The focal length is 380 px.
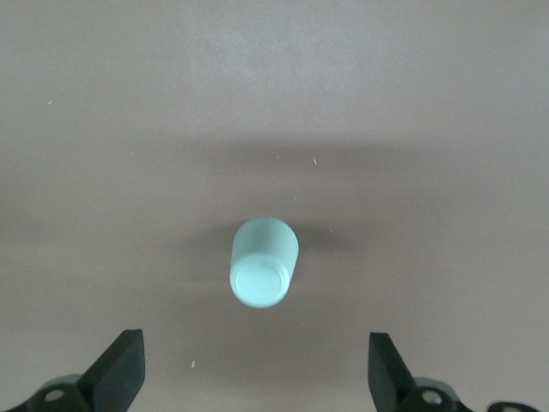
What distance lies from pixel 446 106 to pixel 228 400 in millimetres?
441

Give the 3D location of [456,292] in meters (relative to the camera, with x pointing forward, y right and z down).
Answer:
(0.440, 0.214, 0.101)

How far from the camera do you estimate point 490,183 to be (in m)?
0.403

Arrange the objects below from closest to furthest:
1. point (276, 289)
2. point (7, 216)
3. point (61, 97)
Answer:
point (276, 289)
point (61, 97)
point (7, 216)

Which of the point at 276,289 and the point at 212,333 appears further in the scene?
the point at 212,333

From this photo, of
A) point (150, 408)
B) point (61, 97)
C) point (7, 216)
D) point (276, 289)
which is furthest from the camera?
point (150, 408)

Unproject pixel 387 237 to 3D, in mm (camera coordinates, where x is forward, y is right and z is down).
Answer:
(425, 127, 35)

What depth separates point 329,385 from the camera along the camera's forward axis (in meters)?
0.483

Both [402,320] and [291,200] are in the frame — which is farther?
[402,320]

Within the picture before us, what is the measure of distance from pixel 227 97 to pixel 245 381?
35.0 cm

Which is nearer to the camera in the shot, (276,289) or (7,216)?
(276,289)

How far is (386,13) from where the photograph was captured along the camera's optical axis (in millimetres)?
362

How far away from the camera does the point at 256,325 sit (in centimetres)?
46.4

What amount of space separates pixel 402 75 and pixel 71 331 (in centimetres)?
48.8

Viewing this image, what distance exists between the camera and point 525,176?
39.9cm

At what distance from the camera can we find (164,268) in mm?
449

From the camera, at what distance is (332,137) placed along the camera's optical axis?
39.8 cm

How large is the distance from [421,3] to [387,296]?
12.34 inches

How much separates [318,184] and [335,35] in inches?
5.94

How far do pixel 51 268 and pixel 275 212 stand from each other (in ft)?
0.902

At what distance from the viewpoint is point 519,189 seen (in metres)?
0.403

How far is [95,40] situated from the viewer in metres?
0.383

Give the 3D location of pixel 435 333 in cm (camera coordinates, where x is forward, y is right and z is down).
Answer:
(45.6, 19.5, 15.5)
